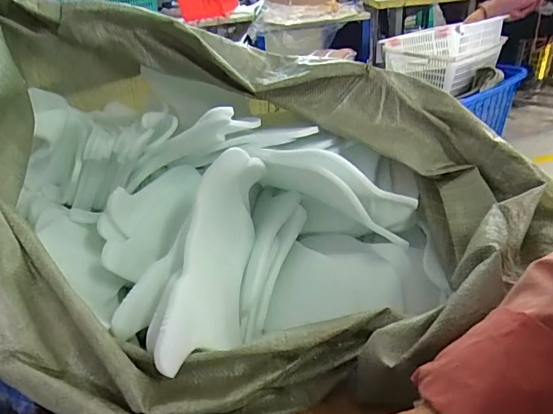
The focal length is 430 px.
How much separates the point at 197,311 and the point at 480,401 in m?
0.247

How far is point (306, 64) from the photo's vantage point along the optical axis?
0.598m

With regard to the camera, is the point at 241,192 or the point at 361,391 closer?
the point at 361,391

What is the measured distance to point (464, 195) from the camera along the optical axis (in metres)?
0.502

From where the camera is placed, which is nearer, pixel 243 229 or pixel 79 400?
pixel 79 400

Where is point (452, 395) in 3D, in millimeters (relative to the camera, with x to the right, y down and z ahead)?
(112, 120, 283)

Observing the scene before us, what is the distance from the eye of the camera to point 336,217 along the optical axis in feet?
1.865

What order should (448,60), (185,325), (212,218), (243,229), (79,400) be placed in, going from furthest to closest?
(448,60), (243,229), (212,218), (185,325), (79,400)

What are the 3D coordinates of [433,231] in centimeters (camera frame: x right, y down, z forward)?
(19.2, 3.0, 53.6)

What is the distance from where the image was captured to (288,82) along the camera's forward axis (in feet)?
1.911

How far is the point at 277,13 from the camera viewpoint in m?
2.299

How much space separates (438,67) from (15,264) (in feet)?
6.343

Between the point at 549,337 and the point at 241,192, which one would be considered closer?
the point at 549,337

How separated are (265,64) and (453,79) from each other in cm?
161.0

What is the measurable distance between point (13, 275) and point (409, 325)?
341mm

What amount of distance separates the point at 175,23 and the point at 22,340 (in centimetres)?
38.8

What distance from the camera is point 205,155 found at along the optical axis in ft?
1.847

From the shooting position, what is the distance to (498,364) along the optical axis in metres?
0.285

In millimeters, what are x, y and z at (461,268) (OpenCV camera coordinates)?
(168, 55, 400)

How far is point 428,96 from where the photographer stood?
56.5cm

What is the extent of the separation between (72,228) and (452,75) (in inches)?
73.17

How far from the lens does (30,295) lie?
0.363 m

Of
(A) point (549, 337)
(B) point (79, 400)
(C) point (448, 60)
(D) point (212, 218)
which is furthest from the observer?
(C) point (448, 60)
